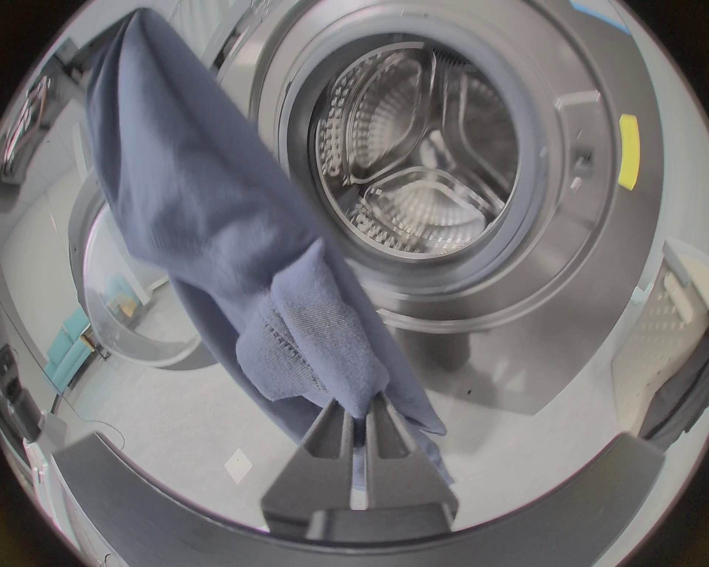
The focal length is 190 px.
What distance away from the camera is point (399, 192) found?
0.479 metres

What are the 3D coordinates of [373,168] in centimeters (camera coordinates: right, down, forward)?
(4.8, -31.3, 47.4)

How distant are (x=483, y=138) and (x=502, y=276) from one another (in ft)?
1.105

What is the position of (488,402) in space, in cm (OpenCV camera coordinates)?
(27.6, 24.9, 30.9)

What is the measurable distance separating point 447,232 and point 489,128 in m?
0.260

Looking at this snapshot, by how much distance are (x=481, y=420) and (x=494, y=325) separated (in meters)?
0.286

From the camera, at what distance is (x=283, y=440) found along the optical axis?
1.283 ft

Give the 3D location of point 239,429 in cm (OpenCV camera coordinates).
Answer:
(-34.4, 43.7, 42.7)

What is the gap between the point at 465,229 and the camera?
1.404 ft

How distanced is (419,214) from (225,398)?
0.858 m

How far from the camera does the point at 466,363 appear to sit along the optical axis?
0.275 m

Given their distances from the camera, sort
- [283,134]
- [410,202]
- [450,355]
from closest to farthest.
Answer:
[283,134]
[450,355]
[410,202]

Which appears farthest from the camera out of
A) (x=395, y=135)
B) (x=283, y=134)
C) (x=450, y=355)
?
(x=395, y=135)

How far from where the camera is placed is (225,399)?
525 millimetres

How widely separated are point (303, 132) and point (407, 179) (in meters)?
0.304

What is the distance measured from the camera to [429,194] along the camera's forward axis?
44.0cm

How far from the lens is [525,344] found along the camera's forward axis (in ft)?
0.630

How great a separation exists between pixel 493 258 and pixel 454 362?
8.06 inches

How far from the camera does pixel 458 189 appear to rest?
15.40 inches

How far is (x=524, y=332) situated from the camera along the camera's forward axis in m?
0.186

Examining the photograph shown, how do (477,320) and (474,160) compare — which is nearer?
(477,320)

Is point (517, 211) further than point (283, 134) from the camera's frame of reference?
No

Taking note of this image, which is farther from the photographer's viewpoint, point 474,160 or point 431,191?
point 431,191
